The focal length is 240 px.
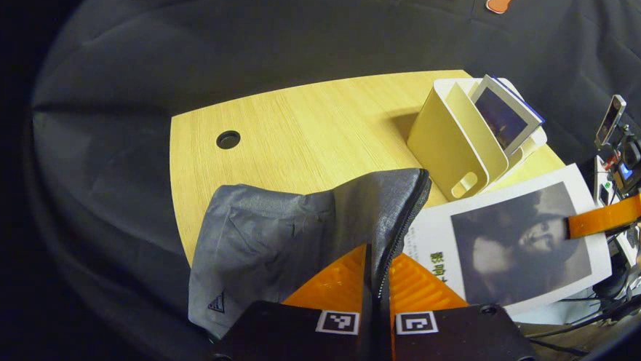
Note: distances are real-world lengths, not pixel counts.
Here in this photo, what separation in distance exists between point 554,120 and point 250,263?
4.948ft

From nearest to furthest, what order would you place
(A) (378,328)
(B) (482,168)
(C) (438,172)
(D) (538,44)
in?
(A) (378,328)
(B) (482,168)
(C) (438,172)
(D) (538,44)

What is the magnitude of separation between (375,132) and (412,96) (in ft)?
0.833

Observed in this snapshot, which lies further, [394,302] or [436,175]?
[436,175]

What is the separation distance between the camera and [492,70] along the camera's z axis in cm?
82.2

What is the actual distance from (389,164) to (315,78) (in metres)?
0.352

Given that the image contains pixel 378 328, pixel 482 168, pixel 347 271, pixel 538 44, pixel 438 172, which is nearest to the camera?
pixel 378 328

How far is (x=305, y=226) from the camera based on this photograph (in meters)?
0.380

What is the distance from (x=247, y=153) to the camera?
1.579 ft

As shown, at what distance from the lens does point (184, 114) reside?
0.521m

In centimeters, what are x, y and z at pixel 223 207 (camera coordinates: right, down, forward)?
(-16.4, 5.4, 36.7)

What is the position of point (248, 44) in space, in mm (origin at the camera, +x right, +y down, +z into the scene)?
(-175, -321, 407)

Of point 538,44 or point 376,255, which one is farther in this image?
point 538,44

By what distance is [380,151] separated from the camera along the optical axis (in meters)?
0.516

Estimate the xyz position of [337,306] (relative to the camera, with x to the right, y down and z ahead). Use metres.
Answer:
(0.004, 0.057, 0.080)

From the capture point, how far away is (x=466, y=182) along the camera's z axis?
0.393 meters

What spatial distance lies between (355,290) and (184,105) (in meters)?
0.606

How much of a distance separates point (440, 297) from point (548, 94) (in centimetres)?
134.1

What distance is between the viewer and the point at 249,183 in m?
0.445

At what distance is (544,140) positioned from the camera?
0.414 metres

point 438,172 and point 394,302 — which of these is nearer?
point 394,302

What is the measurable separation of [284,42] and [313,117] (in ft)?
0.727

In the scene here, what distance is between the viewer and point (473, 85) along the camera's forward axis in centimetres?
43.1
